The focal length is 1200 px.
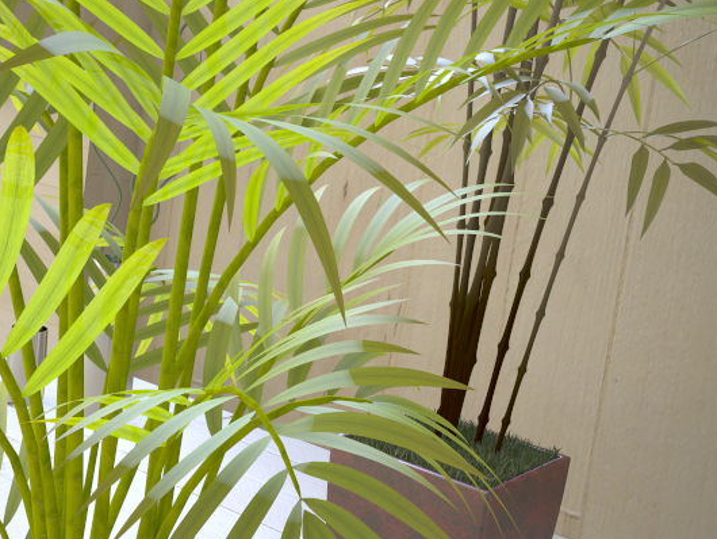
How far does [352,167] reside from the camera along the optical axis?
6.84ft

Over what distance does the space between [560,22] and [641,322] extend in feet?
2.14

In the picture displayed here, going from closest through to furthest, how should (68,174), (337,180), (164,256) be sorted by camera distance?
1. (68,174)
2. (337,180)
3. (164,256)

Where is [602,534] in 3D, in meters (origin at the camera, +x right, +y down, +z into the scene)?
(0.37, 0.40, 1.88)

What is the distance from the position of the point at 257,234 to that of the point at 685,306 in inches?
44.7

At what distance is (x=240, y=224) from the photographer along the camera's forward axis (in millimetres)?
2229

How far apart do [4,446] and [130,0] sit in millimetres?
1583

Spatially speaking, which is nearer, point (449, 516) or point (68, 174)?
point (68, 174)

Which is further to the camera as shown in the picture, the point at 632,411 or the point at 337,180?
the point at 337,180

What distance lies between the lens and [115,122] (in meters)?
2.30

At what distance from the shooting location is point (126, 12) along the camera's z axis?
7.40 feet

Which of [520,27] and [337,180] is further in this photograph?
[337,180]

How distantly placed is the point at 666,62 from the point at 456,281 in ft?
2.05

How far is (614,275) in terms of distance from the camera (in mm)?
1841

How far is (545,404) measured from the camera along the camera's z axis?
1917 mm

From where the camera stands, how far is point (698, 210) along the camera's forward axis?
5.79 ft

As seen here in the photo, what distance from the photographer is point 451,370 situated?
4.31ft

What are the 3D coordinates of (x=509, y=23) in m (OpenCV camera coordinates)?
(0.17, -0.28, 1.35)

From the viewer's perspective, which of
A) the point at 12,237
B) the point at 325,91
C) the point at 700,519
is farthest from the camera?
the point at 700,519

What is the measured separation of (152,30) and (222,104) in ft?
5.04

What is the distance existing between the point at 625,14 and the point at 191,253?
64.1 inches

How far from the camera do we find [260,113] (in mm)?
551

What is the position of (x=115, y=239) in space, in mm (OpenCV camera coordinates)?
(-214, -27, 1042)
